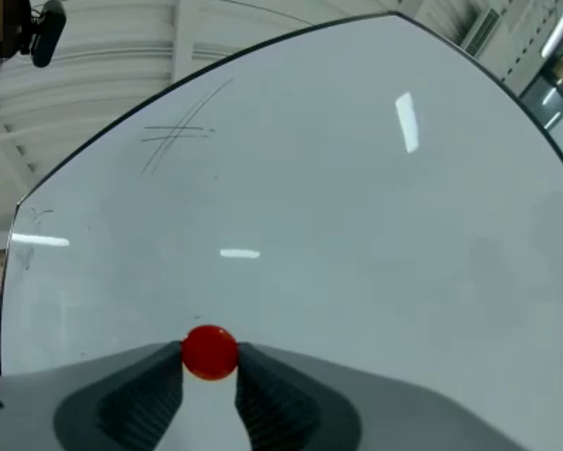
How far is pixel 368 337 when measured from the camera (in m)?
0.188

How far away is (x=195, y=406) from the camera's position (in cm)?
16.6

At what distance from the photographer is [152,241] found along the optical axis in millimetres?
239

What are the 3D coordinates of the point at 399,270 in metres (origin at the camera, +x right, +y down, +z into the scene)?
(0.117, 0.042, 0.209)

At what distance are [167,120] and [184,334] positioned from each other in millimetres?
352

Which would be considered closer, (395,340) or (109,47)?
(395,340)

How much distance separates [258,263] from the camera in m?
0.220

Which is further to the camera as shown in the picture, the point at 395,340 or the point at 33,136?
the point at 33,136

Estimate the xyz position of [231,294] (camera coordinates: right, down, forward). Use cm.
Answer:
(-4.9, 7.2, 21.0)

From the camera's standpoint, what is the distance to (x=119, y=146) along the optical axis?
12.69 inches

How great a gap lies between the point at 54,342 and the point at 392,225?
50.4 centimetres

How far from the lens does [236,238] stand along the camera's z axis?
232mm

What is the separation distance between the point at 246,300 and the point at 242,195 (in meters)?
0.120

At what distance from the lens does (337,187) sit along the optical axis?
0.245m

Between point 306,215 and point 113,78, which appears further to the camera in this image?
point 113,78

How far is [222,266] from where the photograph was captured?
22.1 centimetres

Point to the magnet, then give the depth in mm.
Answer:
[208,352], 90 mm

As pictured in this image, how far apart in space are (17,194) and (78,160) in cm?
240.3
